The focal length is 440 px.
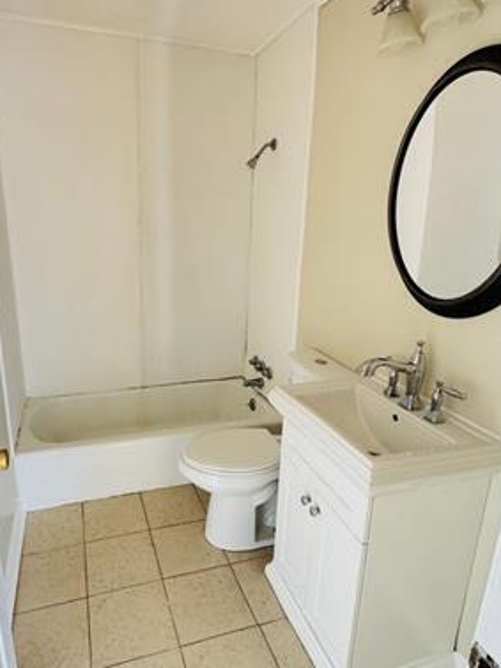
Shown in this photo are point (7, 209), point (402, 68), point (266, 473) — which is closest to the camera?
point (402, 68)

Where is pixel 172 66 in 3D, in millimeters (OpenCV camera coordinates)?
(-444, -1485, 2422)

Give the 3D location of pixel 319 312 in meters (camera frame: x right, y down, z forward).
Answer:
(0.31, -0.10, 2.10)

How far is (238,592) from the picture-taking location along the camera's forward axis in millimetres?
1756

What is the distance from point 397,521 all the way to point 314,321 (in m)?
1.06

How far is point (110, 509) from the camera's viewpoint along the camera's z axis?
2.16m

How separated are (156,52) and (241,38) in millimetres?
465

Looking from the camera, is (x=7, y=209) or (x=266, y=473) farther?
(x=7, y=209)

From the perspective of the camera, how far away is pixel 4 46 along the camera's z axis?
2.07m

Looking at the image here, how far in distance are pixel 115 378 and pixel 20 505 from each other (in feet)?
3.06

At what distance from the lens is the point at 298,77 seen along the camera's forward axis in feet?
7.12

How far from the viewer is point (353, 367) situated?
1.89 meters

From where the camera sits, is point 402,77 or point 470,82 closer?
point 470,82

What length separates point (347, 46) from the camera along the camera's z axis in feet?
5.91

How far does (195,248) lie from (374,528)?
1.96 m

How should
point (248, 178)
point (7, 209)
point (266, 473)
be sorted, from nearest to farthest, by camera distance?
point (266, 473)
point (7, 209)
point (248, 178)

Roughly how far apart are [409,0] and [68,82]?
1.66 m

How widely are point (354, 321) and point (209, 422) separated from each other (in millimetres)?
1413

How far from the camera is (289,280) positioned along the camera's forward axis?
2.37 m

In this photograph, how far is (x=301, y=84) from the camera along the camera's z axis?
7.02ft

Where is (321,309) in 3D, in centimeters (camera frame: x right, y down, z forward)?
(31, -11, 208)

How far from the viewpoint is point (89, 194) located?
2.41 m

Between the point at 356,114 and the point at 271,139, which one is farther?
the point at 271,139
